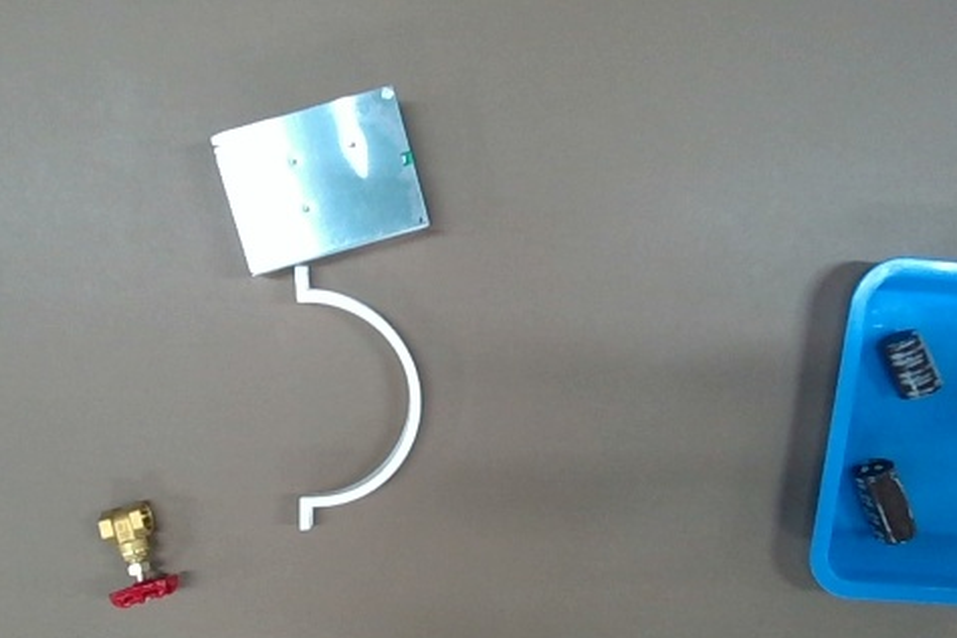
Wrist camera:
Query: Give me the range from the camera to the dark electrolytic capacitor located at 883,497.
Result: Its depth is about 59.3cm.
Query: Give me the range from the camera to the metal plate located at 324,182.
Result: Its depth is about 54.1cm.
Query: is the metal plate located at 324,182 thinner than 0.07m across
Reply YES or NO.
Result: NO
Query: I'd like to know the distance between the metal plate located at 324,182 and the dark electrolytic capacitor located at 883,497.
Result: I'd say 48.2cm.
